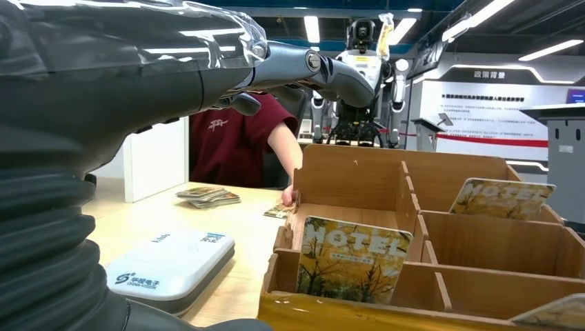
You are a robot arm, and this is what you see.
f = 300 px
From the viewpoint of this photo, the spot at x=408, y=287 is 0.173 meters away.
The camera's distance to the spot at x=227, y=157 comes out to 0.898 meters.
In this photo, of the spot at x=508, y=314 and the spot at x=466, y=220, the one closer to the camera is the spot at x=508, y=314.
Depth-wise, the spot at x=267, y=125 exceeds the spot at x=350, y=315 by 0.699 meters.
